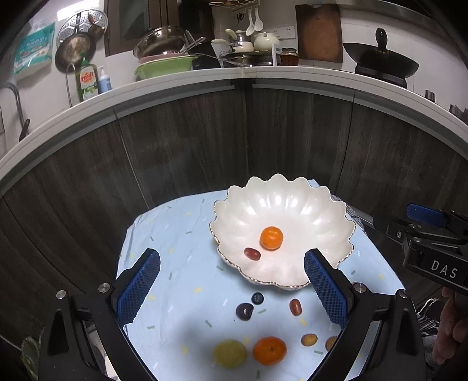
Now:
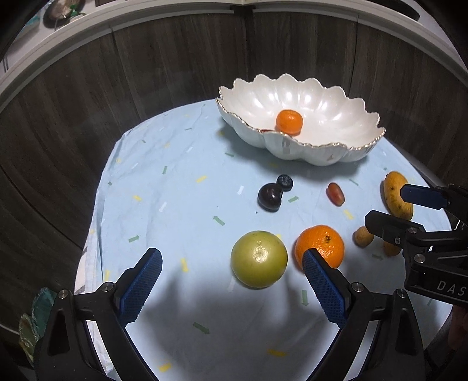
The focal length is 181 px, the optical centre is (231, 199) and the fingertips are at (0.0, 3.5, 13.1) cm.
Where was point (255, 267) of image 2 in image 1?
[229, 358]
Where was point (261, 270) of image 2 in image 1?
[231, 361]
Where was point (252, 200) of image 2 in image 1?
[232, 310]
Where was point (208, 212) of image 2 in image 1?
[201, 316]
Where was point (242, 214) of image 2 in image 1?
[224, 320]
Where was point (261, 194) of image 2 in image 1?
[237, 309]
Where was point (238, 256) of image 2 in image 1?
[218, 354]
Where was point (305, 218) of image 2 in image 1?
[268, 325]
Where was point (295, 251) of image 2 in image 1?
[254, 350]
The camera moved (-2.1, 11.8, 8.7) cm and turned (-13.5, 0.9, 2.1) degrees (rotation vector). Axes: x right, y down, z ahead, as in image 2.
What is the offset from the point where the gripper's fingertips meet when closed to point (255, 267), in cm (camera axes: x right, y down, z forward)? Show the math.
In image 1: (229, 358)
Lens distortion: too large to triangulate
Depth: about 12.4 cm
Right of the camera: about 1.7 cm
Down from the camera: about 5.0 cm
Offset = (right, down, depth) - fingertips = (1.7, 5.0, 12.4) - (0.0, 3.5, 13.1) = (1.7, 1.5, -0.7) cm
Between the fingers? maybe
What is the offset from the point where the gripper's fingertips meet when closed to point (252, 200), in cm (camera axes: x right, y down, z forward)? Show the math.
In image 1: (232, 310)
Lens distortion: too large to triangulate
Depth: about 20.8 cm
Right of the camera = (x - centre x) * depth / focal length = (252 - 231) * 20.8 / 181 = 2.4 cm
Down from the camera = (y - centre y) * depth / focal length = (200 - 199) * 20.8 / 181 = 0.1 cm
Offset = (right, down, depth) - fingertips = (2.4, 0.1, 20.8) - (0.0, 3.5, 13.1) = (2.4, -3.4, 7.7) cm
Between the fingers? no
